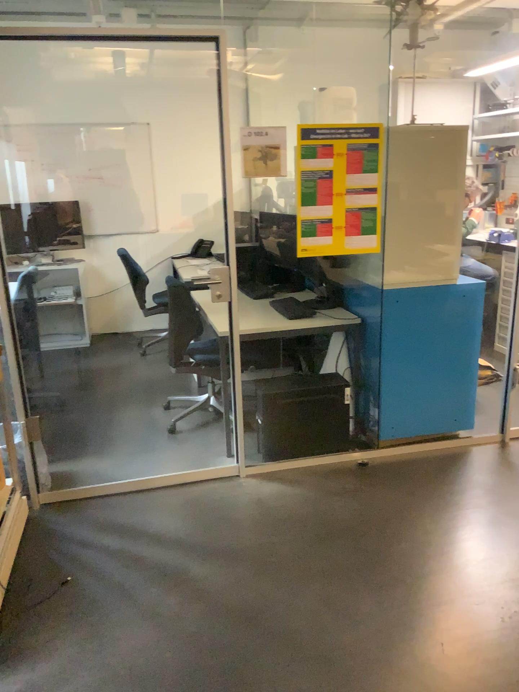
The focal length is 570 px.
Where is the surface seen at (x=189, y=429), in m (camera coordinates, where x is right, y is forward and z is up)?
(-0.42, 3.53, -0.56)

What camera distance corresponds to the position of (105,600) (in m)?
2.13

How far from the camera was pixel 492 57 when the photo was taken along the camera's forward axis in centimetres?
271

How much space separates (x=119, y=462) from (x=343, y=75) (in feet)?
7.44

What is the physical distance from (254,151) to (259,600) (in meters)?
1.87

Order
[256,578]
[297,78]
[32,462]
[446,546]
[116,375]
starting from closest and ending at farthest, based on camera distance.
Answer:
1. [256,578]
2. [446,546]
3. [297,78]
4. [32,462]
5. [116,375]

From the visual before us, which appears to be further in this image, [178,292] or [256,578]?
[178,292]

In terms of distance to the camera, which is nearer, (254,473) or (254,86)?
(254,86)

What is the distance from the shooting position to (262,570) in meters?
2.26

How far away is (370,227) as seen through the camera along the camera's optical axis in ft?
9.23

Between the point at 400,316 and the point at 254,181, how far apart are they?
1.05 m

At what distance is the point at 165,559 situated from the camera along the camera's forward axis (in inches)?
92.3

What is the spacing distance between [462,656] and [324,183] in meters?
1.98

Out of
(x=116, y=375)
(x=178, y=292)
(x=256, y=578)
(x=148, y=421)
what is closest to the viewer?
(x=256, y=578)

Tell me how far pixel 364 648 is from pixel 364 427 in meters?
1.45

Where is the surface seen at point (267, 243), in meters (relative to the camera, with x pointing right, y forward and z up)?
(0.04, 2.75, 0.46)

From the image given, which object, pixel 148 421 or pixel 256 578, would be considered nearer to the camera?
pixel 256 578

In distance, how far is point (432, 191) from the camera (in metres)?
2.86

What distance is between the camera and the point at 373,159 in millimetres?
2734

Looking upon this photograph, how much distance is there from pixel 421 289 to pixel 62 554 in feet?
6.95

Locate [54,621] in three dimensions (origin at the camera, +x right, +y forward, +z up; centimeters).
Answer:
(-72, 204, -100)

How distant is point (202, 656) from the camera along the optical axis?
1861mm

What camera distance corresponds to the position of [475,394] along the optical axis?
341 centimetres
